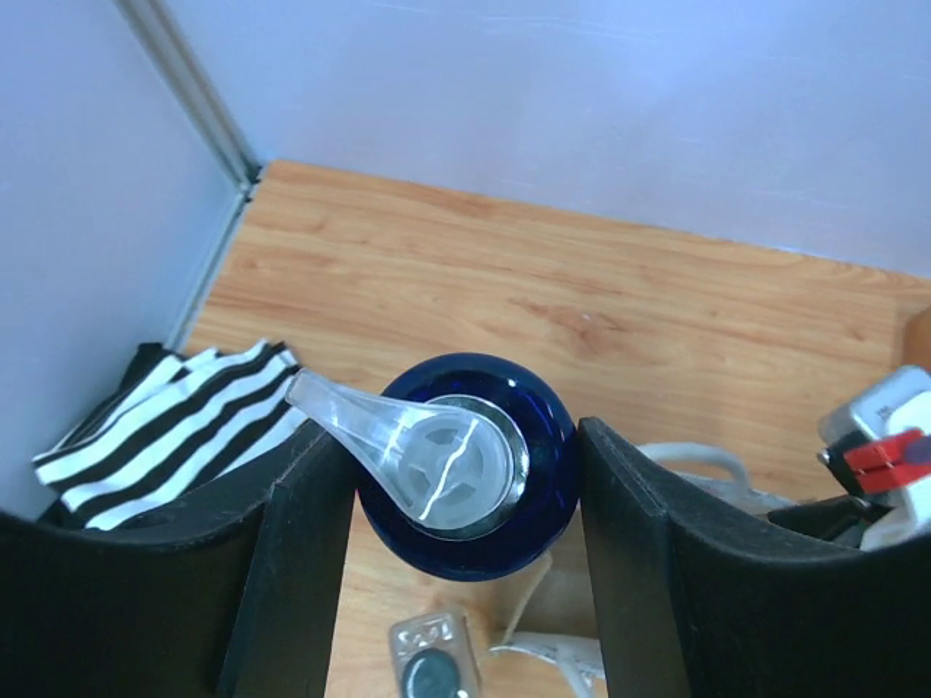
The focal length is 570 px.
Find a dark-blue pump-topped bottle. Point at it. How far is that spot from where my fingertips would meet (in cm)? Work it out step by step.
Where the fingertips would meet: at (471, 425), depth ≈ 14.9 cm
Dark-blue pump-topped bottle: at (467, 451), depth ≈ 11.5 cm
Forward = object depth - fingertip depth = 11.5 - 14.9 = -3.4 cm
Right of the fingertips ≈ -0.1 cm
Down from the fingertips ≈ 0.1 cm
Distance = √(forward² + right² + down²) = √((-3.4)² + (-0.1)² + 0.1²) = 3.4 cm
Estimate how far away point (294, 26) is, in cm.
52.1
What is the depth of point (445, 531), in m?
0.123
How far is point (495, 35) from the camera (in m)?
0.480
